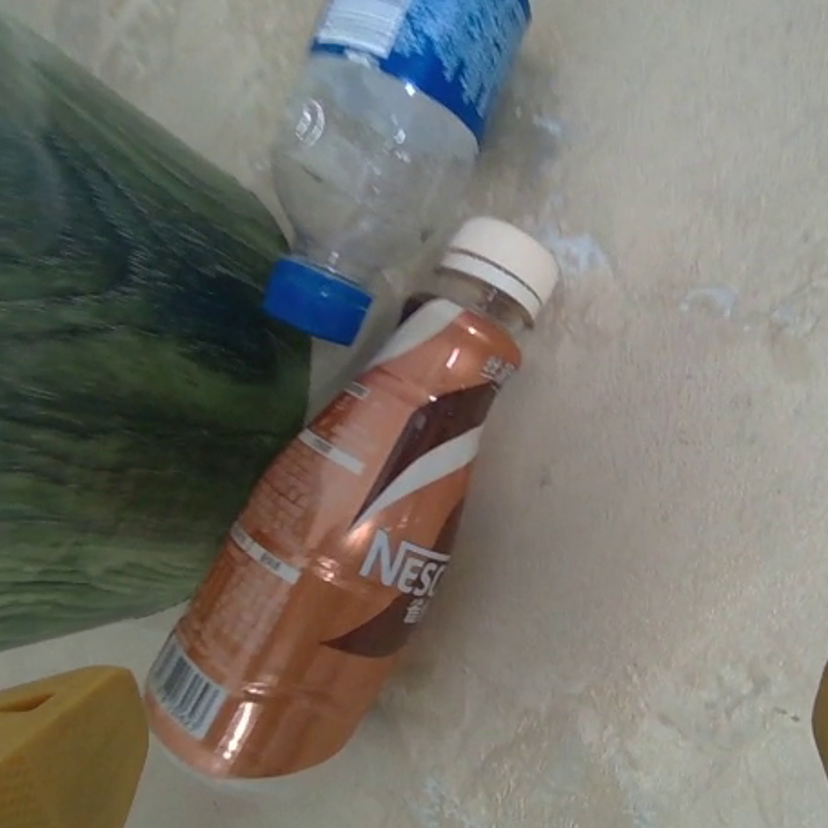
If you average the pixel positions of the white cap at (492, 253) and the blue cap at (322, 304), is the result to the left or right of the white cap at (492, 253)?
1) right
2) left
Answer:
2) left
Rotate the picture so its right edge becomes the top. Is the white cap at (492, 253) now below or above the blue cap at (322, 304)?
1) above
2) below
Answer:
1) above
